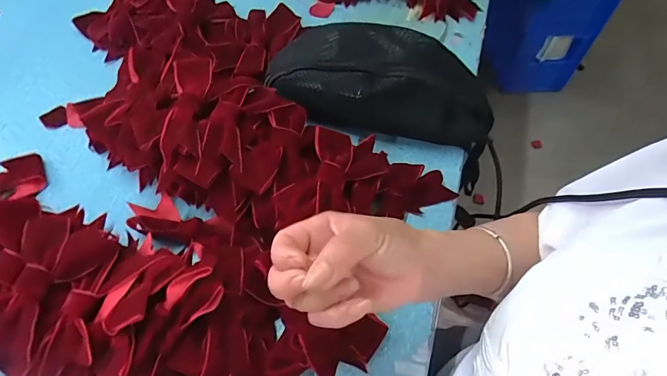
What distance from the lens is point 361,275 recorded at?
0.874 ft

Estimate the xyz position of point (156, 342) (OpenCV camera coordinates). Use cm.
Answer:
(-13.7, 12.0, 30.6)

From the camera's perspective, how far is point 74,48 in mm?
571

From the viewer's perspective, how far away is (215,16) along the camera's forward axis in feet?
1.915

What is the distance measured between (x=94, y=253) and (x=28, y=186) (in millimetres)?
169

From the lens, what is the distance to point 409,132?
1.528 ft

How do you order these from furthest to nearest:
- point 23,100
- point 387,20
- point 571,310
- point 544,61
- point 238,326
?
point 544,61
point 387,20
point 23,100
point 238,326
point 571,310

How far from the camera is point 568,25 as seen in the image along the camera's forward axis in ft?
3.839

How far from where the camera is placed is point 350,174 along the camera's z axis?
0.403m

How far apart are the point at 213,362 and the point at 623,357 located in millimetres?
268

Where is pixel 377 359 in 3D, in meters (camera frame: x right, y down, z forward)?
(0.040, 0.156, 0.359)

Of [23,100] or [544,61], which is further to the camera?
[544,61]

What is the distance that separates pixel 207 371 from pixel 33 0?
68.3cm

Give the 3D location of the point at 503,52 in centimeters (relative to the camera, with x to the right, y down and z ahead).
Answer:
(55.5, -44.2, 128.8)

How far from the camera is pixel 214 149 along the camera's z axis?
376mm

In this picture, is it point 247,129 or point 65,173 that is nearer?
point 247,129

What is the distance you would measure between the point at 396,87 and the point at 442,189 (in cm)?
12.4

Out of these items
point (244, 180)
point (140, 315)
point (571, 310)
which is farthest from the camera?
point (244, 180)

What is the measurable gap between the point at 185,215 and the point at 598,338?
0.376 m

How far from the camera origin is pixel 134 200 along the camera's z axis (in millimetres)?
440

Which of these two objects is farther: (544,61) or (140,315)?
(544,61)

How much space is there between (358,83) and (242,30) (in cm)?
23.6

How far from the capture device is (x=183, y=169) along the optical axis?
0.375 m
